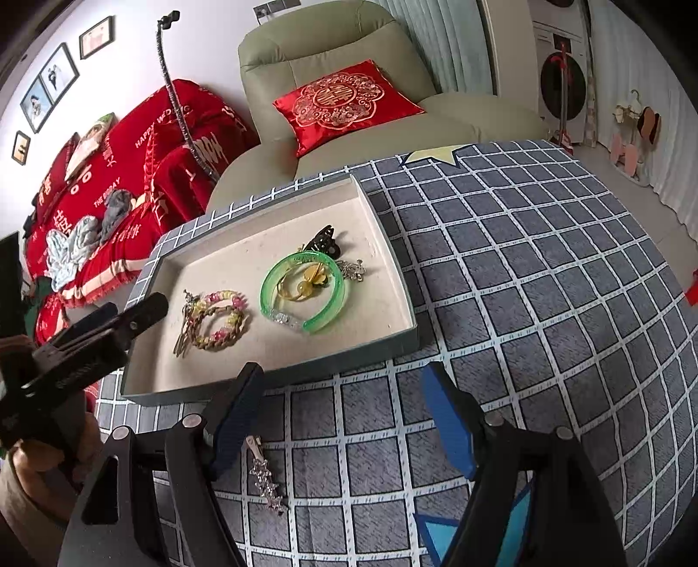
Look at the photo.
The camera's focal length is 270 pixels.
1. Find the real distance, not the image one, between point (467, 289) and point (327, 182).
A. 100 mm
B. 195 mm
B
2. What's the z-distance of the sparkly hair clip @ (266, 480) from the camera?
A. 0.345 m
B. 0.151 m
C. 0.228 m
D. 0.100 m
B
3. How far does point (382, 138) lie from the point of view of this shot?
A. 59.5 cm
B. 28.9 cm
A
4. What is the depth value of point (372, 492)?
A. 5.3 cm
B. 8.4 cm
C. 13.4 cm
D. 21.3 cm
C
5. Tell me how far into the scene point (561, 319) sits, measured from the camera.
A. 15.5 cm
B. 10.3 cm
A
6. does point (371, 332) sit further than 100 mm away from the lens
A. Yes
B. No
A
